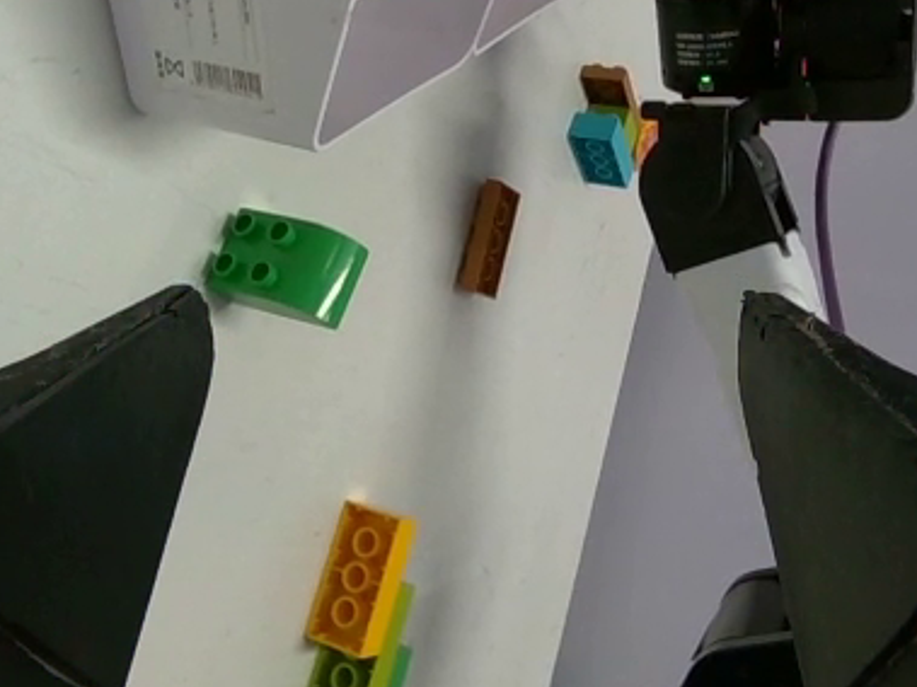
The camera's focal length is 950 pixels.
### Would the green lego at column 284, row 267 need a longer hook than the brown lego at column 492, row 221 to pull it in to the camera?
no

### Would light from a torch held at the blue lego at column 601, row 146 have to travel right or left across the picture to reach the green lego at column 284, row 267?
left

### If arms enter from the left and right edges of the photo and the nearer arm always does the grasp, should the left arm take the blue lego at column 601, row 146?
no

### Suppose the brown lego at column 492, row 221 and the green lego at column 284, row 267 switched positions. On which side of the brown lego at column 492, row 221 would the green lego at column 284, row 267 then be, left or right?
right

### If the arm drove the camera straight at either of the brown lego at column 492, row 221 or the green lego at column 284, row 267 at the same speed, which would leave less time to stop before impact?
the green lego

### If the picture were flipped upside down, would the blue lego at column 601, row 146 be above the green lego at column 284, row 267?
no

